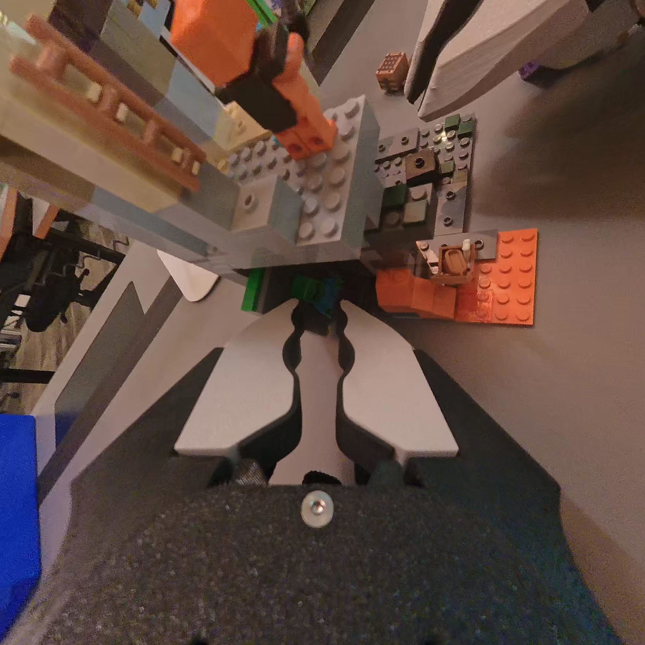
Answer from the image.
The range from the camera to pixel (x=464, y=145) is 161 millimeters.
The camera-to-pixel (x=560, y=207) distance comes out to 130 millimeters.
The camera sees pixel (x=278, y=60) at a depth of 61 millimeters.
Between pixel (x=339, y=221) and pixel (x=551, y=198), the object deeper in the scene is pixel (x=551, y=198).
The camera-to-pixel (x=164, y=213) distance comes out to 78 millimeters.
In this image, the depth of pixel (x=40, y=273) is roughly 1404 millimeters.
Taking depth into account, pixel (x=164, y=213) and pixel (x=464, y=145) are 171 millimeters apart.
